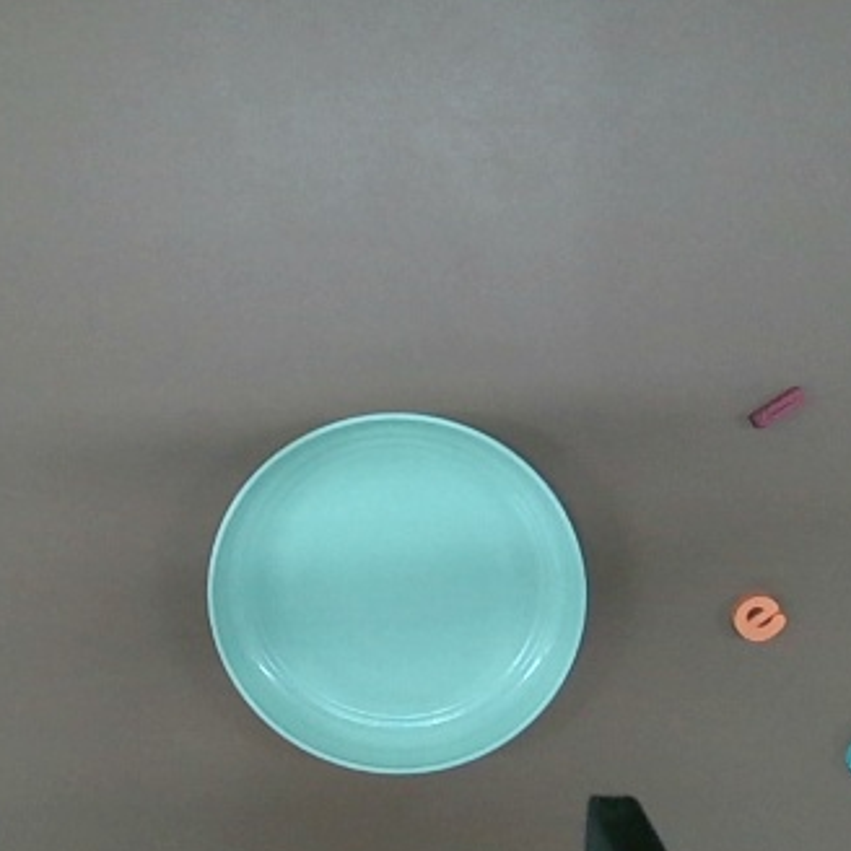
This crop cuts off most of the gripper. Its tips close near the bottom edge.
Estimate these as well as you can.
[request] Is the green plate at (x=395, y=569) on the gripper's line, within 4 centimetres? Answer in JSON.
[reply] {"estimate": false}
